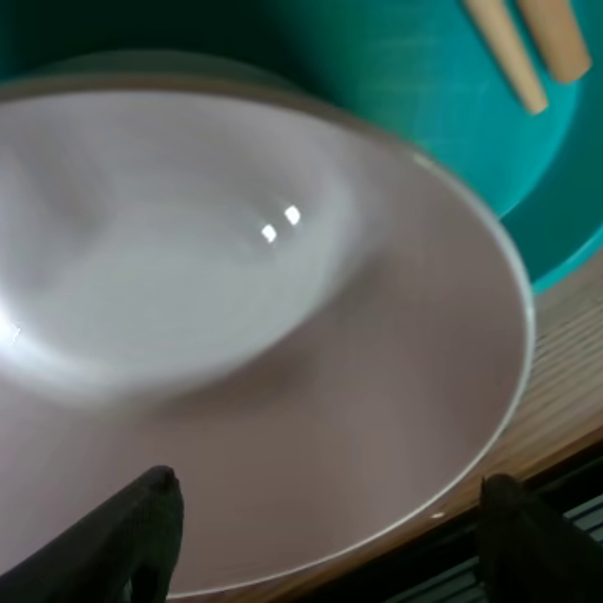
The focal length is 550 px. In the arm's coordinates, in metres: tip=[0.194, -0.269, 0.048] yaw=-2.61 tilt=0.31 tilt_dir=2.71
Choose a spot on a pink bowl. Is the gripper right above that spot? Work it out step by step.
Pink bowl: pixel (146, 335)
Spot straight below the gripper: (295, 320)
Error right in the image ≈ -0.034 m
Error up in the image ≈ 0.001 m
Image right, in the arm's axes = (cos(yaw), sin(yaw)) = (cos(-2.61), sin(-2.61)) = (-0.862, -0.507)
Image up, in the arm's axes = (-sin(yaw), cos(yaw)) = (0.507, -0.862)
Move = error right × image right + error up × image up = -0.034 × (-0.862, -0.507) + 0.001 × (0.507, -0.862) = (0.030, 0.016) m
Target = tip + move = (0.194, -0.269) + (0.030, 0.016) = (0.224, -0.253) m
Distance to move = √(0.030² + 0.016²) = 0.034 m
Lined up (within 0.02 m)? 0.034 ≥ 0.02, so no
